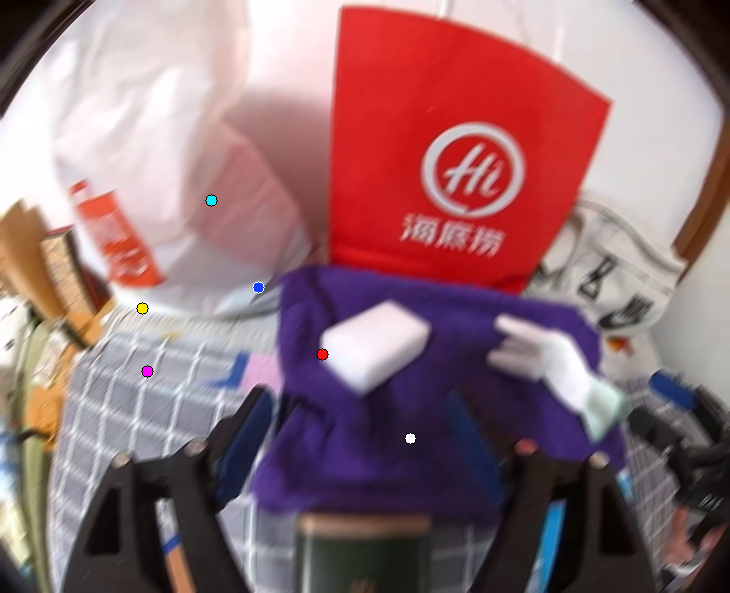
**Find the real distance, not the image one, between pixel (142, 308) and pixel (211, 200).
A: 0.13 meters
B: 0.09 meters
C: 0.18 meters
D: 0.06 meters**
C

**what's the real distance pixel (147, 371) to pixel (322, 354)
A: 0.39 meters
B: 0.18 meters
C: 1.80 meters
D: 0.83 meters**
B

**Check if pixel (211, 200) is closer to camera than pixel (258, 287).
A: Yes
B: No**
A

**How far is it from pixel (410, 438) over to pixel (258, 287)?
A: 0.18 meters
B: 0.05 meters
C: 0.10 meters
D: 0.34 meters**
A

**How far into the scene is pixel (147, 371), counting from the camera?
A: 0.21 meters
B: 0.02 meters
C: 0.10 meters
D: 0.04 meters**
A

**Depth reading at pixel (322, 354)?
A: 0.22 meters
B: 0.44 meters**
A

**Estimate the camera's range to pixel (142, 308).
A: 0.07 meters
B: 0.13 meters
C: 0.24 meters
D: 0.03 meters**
C

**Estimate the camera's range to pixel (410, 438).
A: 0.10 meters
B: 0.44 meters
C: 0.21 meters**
C

